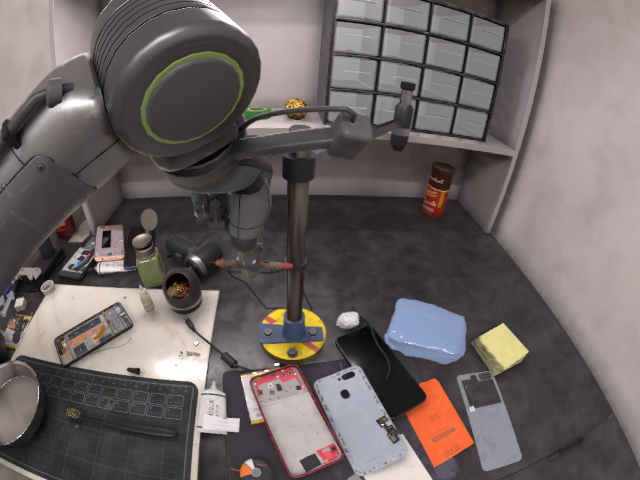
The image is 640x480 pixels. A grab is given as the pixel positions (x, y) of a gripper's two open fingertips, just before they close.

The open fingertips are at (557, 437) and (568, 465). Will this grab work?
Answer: Yes

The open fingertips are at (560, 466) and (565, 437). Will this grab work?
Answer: No

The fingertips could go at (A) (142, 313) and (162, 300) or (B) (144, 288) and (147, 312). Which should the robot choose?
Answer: B

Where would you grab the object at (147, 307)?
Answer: [[134, 305], [158, 293]]

